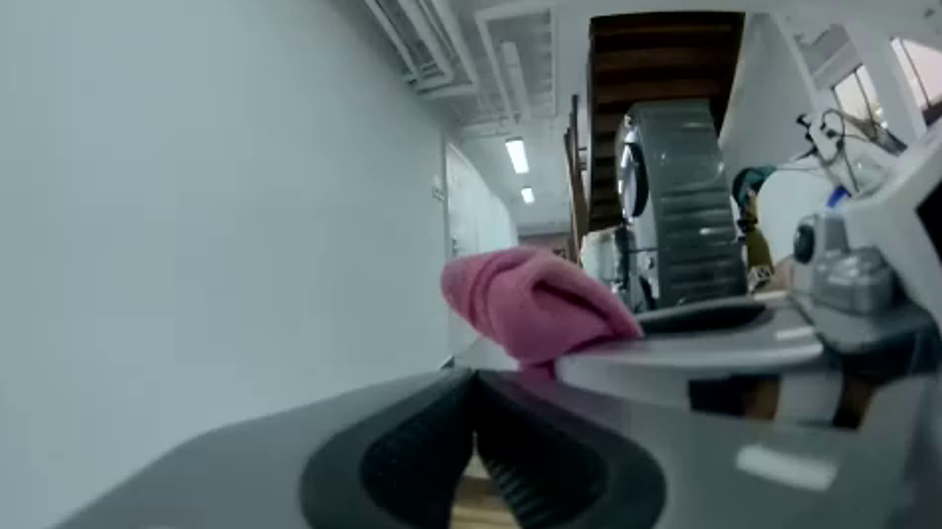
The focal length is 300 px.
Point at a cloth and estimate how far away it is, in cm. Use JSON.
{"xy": [530, 302], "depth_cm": 10.2}
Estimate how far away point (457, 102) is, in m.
2.74
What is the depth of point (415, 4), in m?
1.37
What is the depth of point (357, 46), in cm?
144.6
